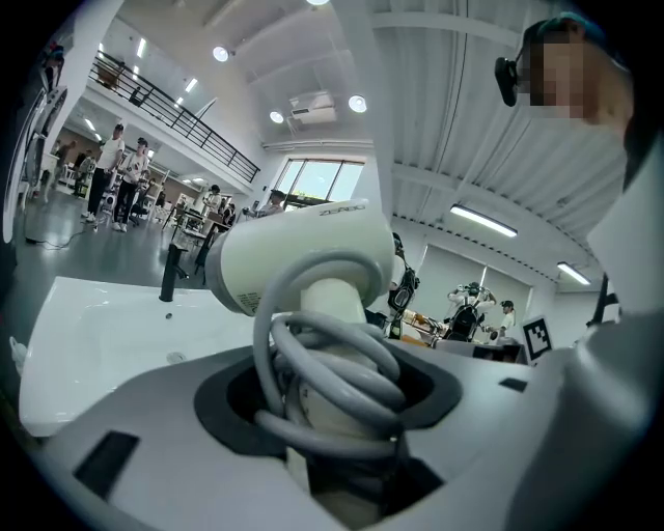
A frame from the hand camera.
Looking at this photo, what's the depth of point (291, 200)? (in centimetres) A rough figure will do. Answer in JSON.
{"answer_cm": 539}
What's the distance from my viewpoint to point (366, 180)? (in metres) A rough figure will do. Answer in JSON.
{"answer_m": 4.22}
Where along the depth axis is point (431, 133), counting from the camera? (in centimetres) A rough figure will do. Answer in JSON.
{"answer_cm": 129}
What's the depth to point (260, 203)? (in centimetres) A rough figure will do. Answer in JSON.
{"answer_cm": 557}
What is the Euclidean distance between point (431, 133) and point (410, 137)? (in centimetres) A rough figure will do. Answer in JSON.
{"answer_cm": 26}
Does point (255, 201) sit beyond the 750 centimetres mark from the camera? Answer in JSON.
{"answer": false}
